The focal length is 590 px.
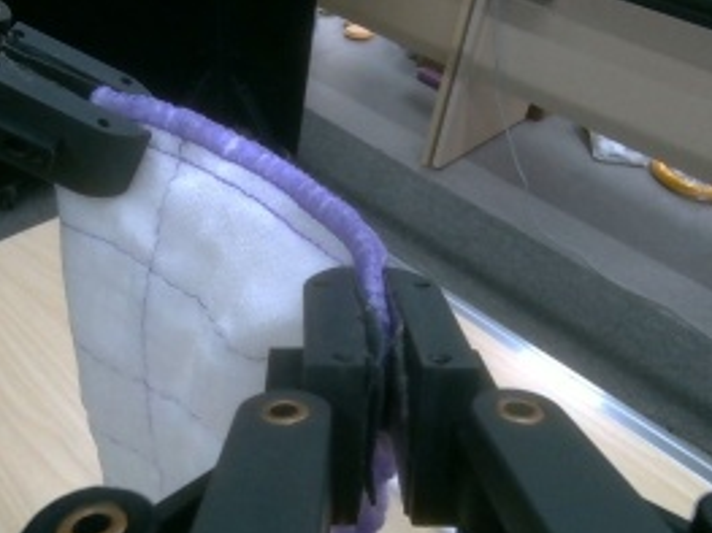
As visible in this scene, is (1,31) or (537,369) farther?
(537,369)

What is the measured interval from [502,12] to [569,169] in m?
0.644

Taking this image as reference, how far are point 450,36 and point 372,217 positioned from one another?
55.3 cm

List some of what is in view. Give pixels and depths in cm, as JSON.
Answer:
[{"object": "hem", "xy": [280, 177], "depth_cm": 12.3}]

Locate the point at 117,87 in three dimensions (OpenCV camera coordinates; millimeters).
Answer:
(-62, -46, 149)

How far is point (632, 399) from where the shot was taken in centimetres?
132.5

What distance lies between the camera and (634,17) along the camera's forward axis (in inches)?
53.51

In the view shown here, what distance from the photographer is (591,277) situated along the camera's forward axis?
1603mm

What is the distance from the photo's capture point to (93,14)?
1.192m

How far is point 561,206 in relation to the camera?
5.971 feet

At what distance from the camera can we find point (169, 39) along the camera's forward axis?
1381mm

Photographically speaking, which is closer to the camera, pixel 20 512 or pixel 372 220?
pixel 20 512

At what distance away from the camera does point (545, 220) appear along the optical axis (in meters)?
1.754

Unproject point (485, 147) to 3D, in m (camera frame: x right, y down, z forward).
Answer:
(0.432, -0.400, 2.024)

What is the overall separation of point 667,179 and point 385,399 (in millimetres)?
2168

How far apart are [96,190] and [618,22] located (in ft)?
4.938

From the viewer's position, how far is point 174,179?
0.138 metres

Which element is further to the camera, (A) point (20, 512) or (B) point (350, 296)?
(A) point (20, 512)
